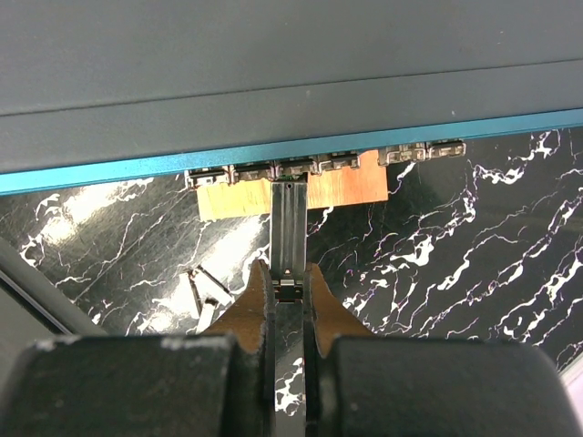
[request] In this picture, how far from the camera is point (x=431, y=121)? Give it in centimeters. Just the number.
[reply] 11.1
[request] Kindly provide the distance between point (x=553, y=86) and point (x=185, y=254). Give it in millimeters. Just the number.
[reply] 390
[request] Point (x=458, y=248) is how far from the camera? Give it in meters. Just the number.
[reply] 0.450
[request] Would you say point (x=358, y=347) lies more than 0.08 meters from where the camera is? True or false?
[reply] false
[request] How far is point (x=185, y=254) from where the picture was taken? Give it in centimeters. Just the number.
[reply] 42.9
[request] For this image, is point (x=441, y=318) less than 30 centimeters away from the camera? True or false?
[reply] false
